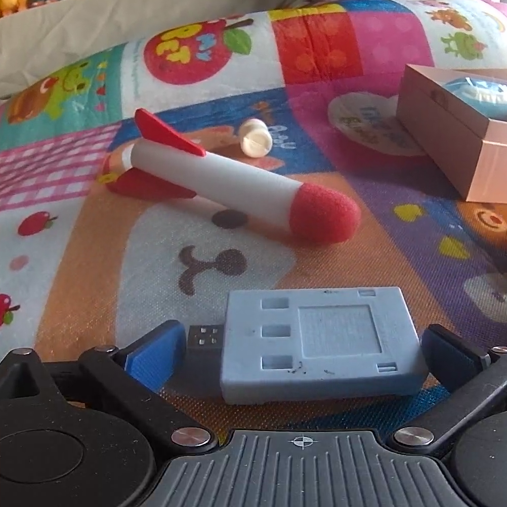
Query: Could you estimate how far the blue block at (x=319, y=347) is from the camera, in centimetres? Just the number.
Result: 12.8
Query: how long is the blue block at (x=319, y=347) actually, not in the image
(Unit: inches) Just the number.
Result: 2.8
